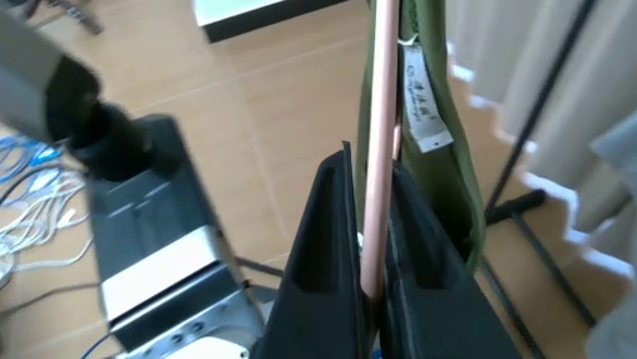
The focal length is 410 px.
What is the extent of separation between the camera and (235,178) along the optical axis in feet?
4.835

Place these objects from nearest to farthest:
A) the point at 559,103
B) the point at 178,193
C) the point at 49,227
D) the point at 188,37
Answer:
the point at 178,193, the point at 559,103, the point at 49,227, the point at 188,37

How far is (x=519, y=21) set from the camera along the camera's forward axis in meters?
1.018

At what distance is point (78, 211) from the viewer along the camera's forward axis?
1.448 m

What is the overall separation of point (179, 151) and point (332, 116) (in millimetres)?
1042

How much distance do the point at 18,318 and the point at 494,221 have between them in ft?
4.873

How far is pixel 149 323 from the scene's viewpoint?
454 mm

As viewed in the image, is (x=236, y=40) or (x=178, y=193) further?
(x=236, y=40)

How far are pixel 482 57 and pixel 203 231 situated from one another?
117.5 centimetres

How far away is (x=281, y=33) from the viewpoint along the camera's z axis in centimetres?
187.7

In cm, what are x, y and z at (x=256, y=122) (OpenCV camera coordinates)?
(-24.1, -22.2, 160.7)

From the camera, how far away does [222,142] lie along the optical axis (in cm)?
158.0

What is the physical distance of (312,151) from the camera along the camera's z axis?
4.840 feet

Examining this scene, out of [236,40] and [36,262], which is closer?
[36,262]

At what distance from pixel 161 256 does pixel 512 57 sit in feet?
3.492

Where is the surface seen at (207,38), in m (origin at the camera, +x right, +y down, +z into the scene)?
(-0.525, -0.670, 1.950)

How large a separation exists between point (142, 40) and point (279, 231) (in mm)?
1350

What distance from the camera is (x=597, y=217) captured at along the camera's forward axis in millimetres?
1052

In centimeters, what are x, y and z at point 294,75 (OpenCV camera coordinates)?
(-10.0, -43.2, 171.4)

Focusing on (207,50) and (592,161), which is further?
(207,50)

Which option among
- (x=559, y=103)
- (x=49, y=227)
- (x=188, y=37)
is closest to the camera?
(x=559, y=103)

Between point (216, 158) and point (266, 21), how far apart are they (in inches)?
31.32

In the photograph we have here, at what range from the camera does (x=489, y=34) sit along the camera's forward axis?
1250 millimetres
